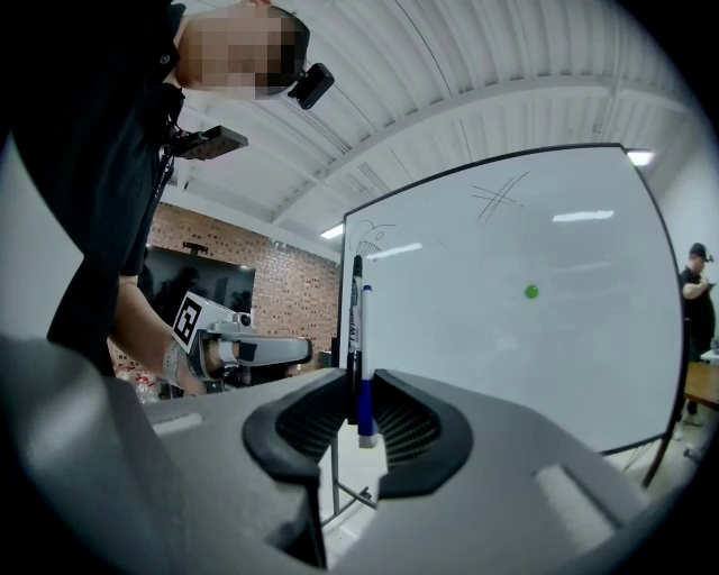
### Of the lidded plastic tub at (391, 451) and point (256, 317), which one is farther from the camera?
Can't see any lidded plastic tub

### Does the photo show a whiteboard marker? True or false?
True

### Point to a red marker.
Not in this picture

